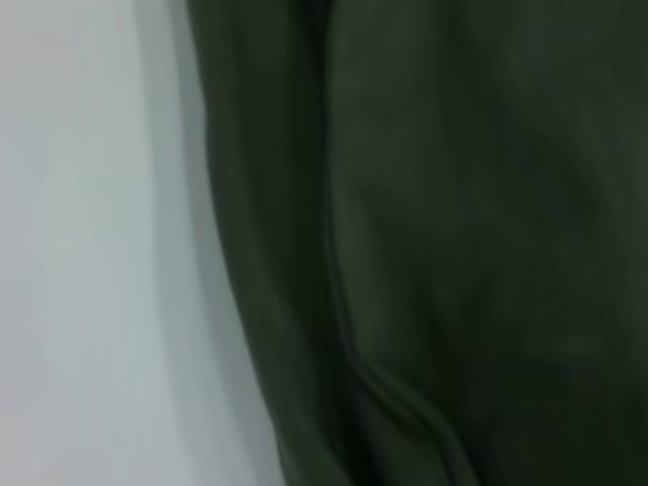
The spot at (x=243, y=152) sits 20 centimeters from the camera.
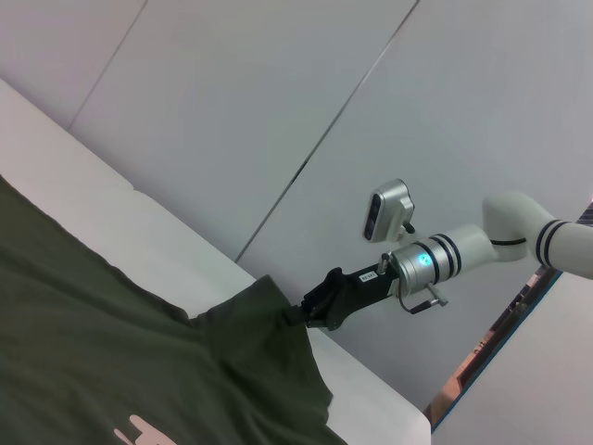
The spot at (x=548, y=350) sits 208 centimeters from the camera.
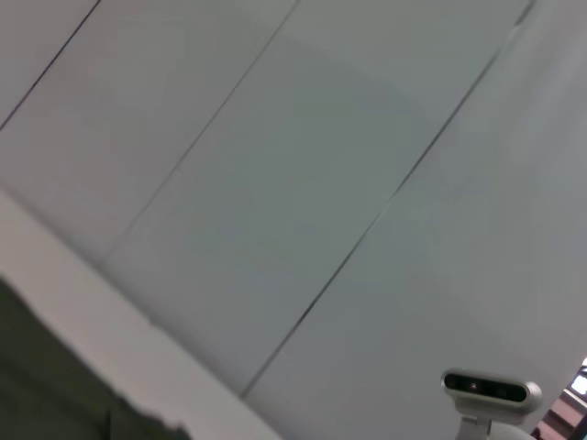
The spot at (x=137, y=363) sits 76 centimeters from the camera.
